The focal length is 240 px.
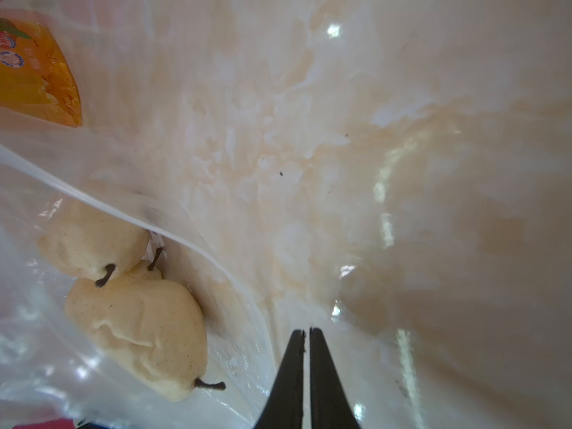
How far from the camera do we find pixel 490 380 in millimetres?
68

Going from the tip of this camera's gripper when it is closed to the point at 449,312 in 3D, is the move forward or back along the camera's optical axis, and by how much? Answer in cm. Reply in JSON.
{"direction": "back", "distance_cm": 2.6}

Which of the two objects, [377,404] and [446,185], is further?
[377,404]

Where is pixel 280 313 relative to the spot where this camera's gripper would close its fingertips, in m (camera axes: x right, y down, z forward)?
(-0.010, 0.001, 0.033)

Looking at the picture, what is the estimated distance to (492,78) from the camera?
0.161ft

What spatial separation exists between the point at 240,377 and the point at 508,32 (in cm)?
22.4

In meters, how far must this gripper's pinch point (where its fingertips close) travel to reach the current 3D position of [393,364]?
0.034

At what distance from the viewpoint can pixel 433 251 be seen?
68mm

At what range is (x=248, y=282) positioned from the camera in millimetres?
141

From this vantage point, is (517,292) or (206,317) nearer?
(517,292)

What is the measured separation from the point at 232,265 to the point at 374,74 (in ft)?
0.388

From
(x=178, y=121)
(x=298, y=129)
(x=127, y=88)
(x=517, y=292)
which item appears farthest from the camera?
(x=127, y=88)

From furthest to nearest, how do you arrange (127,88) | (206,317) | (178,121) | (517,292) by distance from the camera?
1. (206,317)
2. (127,88)
3. (178,121)
4. (517,292)

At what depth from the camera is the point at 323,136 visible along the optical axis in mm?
81

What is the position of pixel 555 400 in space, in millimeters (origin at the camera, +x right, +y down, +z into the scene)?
(70, 45, 59)

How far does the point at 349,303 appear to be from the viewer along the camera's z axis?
0.096m

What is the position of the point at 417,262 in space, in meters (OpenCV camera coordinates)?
(0.041, 0.014, 0.072)

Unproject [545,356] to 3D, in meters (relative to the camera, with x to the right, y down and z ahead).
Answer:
(0.066, 0.034, 0.057)

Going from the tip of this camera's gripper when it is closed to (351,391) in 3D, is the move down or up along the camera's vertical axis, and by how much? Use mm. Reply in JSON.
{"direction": "down", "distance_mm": 28}

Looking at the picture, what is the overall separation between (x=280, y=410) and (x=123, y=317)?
0.488ft

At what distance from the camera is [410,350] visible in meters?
0.083

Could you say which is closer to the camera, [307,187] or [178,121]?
[307,187]

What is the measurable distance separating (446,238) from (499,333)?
0.091 feet

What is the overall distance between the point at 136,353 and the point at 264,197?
132mm

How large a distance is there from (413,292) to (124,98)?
0.214 m

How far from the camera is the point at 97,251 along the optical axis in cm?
17.8

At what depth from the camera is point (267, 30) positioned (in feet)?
0.275
